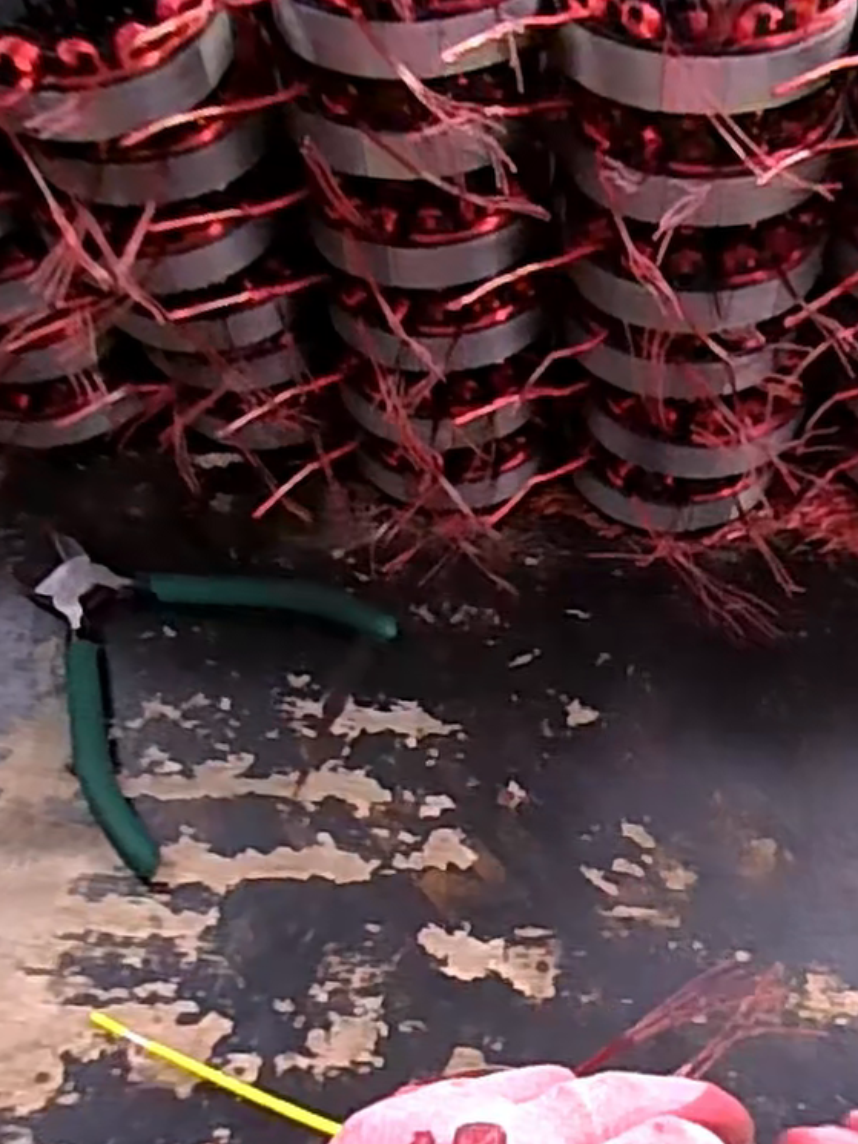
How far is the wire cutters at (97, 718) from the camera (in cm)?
40.0
